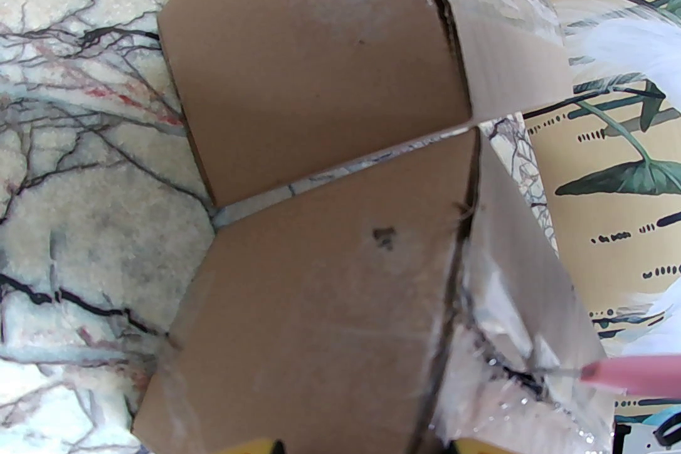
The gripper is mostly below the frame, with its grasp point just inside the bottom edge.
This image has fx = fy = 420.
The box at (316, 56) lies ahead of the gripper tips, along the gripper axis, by 0.106 m.
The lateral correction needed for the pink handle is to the right.
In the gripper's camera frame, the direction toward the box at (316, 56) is up.
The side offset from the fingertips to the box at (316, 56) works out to 0.009 m to the left.
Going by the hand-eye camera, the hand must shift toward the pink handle up.
